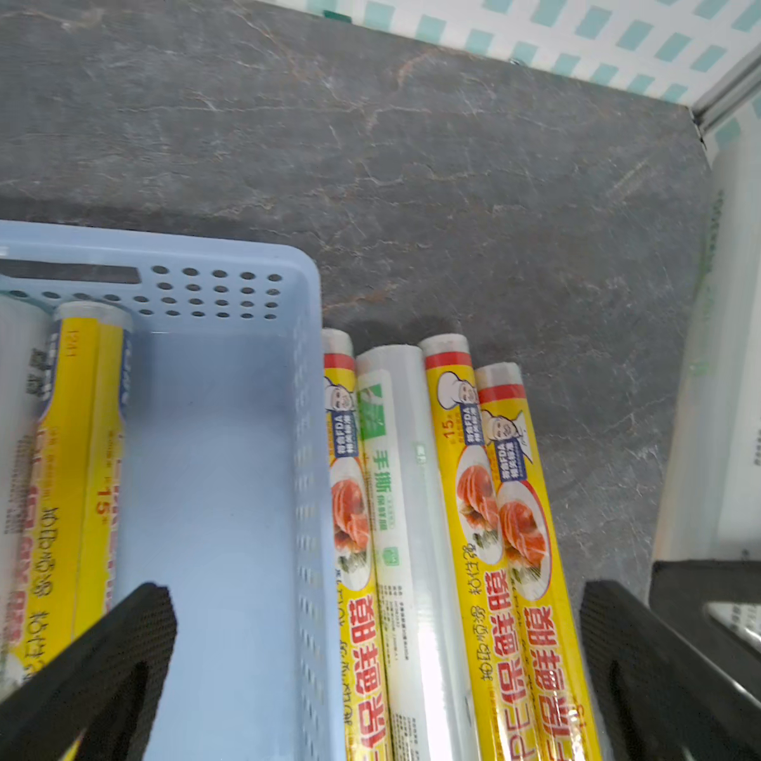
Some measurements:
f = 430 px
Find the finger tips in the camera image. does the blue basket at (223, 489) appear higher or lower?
higher
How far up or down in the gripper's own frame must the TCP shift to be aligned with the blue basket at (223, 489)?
down 9.1 centimeters
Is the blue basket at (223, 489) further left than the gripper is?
yes
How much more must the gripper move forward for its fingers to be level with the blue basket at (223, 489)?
13.9 centimeters
